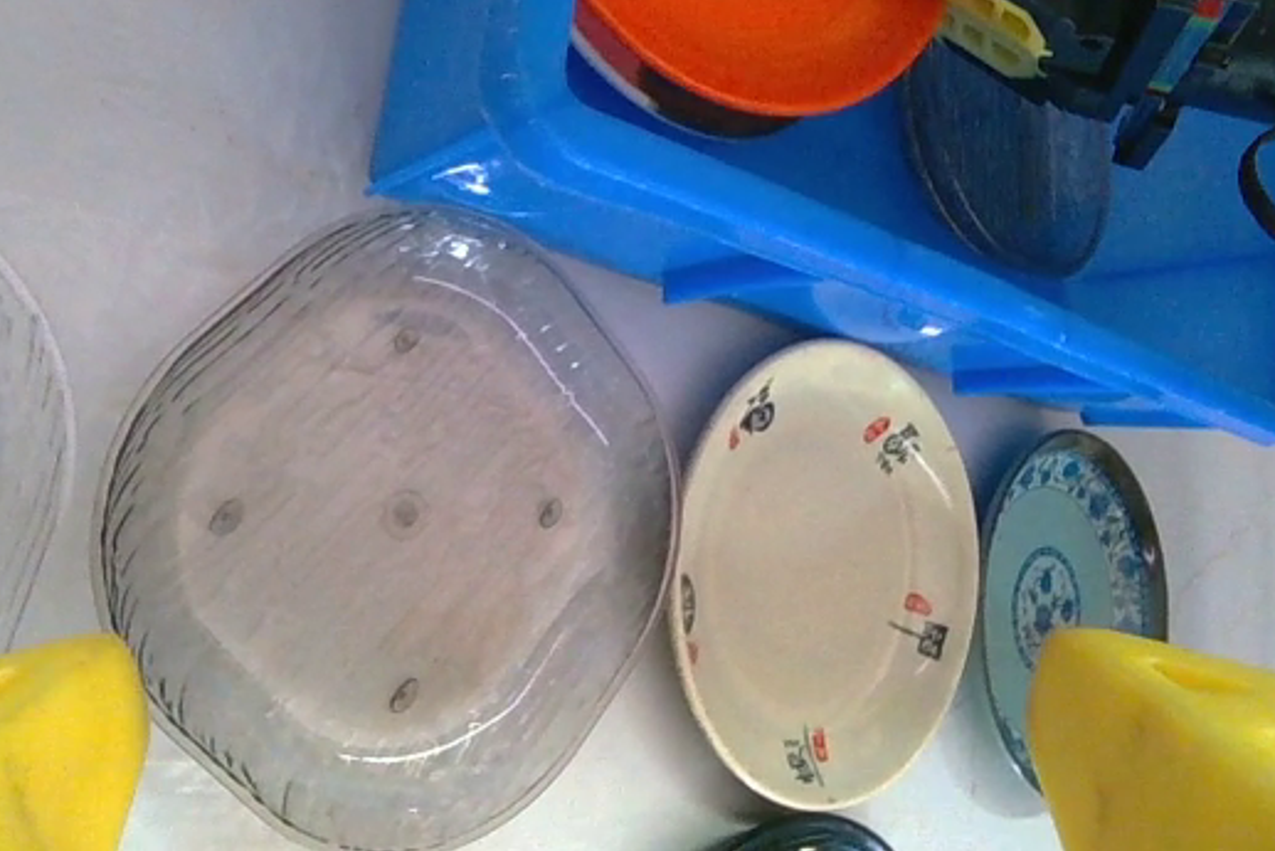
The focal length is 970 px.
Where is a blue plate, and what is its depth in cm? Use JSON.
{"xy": [1069, 543], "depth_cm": 42.7}
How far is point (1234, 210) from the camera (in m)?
0.388
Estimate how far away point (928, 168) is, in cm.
36.1
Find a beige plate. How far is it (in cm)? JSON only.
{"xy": [827, 558], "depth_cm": 33.7}
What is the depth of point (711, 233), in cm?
20.2
